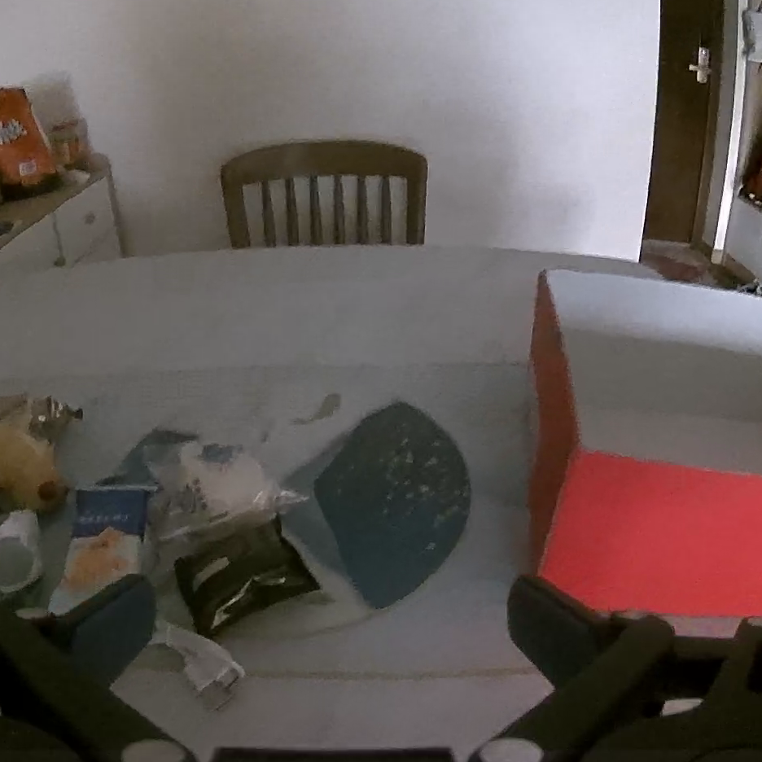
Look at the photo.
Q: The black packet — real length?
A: 67 mm.
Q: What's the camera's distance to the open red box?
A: 246 mm.
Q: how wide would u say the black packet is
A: 44 mm.
